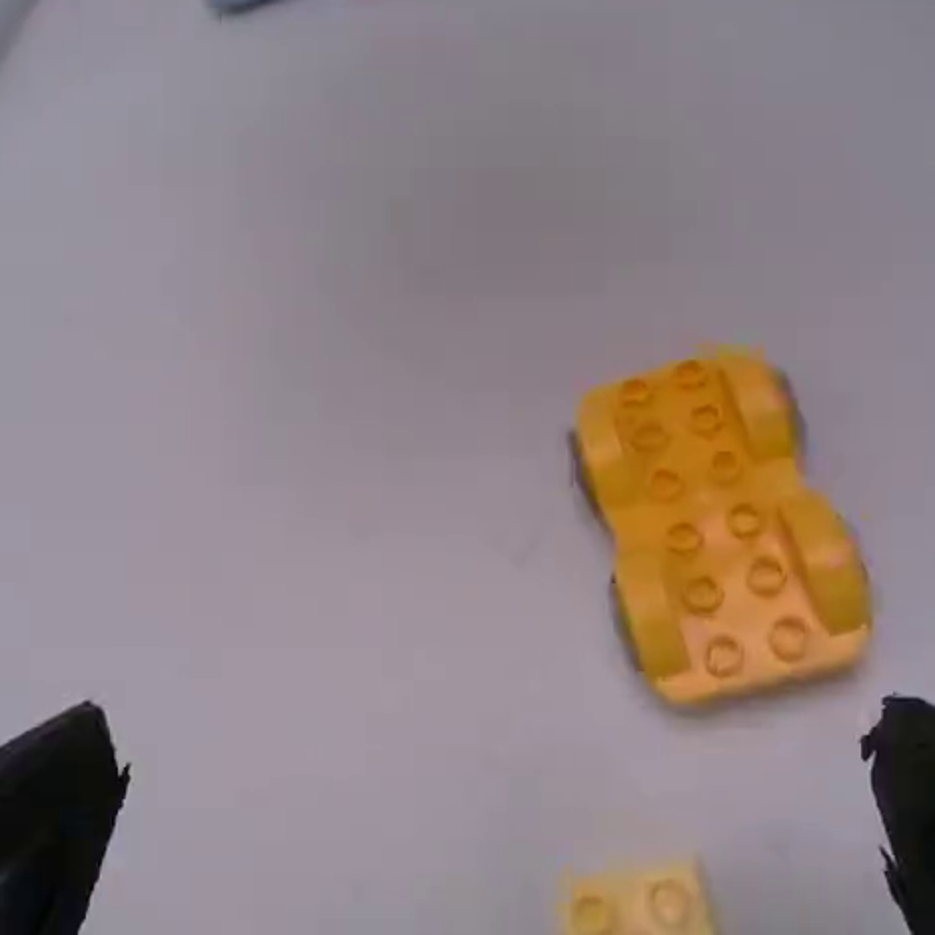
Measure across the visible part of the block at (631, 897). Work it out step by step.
Real size ~ 3.3 cm
Endpoints: (560, 897), (708, 897)
Size in the image = 708 - 560 = 148 px
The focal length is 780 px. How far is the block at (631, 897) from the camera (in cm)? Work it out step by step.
Distance from the camera = focal length * real size / size in the image = 780 * 3.3 / 148 = 17.4 cm
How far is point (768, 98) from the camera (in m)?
0.30
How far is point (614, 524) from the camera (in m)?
0.21
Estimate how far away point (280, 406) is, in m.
0.30
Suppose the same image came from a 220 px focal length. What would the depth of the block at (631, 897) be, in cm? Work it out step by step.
Distance from the camera = focal length * real size / size in the image = 220 * 3.3 / 148 = 4.9 cm
